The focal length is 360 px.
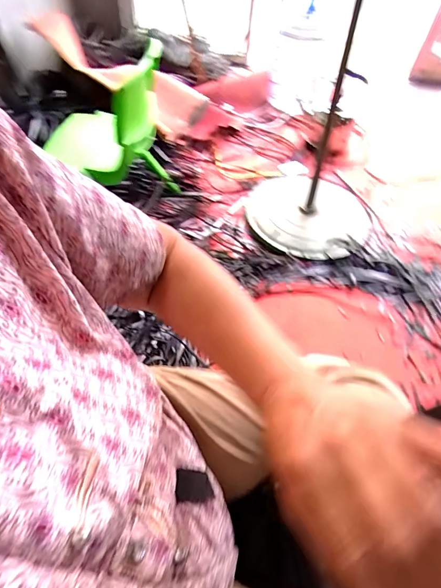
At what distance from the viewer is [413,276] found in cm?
121.1

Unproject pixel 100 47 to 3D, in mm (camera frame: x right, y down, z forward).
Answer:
(-669, -1378, 2002)

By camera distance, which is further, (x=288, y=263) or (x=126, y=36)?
(x=126, y=36)

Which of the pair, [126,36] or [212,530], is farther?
[126,36]

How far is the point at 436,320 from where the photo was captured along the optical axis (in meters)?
1.122

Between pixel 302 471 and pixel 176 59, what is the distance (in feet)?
7.705

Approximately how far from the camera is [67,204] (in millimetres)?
243

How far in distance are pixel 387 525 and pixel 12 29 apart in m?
2.277

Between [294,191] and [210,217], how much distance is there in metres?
0.349

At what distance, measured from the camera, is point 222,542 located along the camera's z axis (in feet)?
1.089

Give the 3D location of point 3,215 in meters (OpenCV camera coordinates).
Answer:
(-0.123, -0.044, 0.201)

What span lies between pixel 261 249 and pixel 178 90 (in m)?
1.004

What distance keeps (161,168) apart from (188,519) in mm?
1262

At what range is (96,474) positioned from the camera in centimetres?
20.0

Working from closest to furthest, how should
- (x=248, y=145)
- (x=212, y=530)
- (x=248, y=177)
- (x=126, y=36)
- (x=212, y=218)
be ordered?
1. (x=212, y=530)
2. (x=212, y=218)
3. (x=248, y=177)
4. (x=248, y=145)
5. (x=126, y=36)

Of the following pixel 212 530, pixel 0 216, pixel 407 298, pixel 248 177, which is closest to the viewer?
pixel 0 216

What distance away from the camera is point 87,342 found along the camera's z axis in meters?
0.262

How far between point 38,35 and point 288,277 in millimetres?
1638

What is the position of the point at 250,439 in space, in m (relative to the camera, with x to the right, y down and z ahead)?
(0.035, 0.170, 0.413)

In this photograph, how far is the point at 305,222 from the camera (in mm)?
1277

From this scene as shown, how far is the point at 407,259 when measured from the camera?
49.74 inches

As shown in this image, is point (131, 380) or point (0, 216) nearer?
point (0, 216)

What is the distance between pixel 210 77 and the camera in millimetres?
1977
